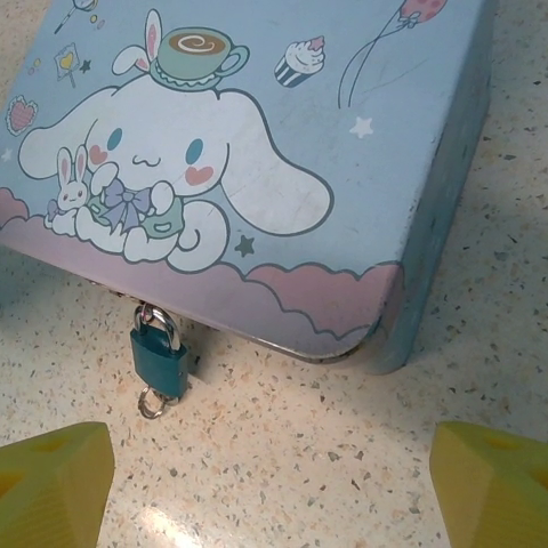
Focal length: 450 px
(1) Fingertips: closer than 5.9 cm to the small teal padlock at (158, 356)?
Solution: no
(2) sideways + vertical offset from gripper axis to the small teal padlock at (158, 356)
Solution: 4.2 cm to the left and 3.0 cm down
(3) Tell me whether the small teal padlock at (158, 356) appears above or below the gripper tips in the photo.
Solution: above
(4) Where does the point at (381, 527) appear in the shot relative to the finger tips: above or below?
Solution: below
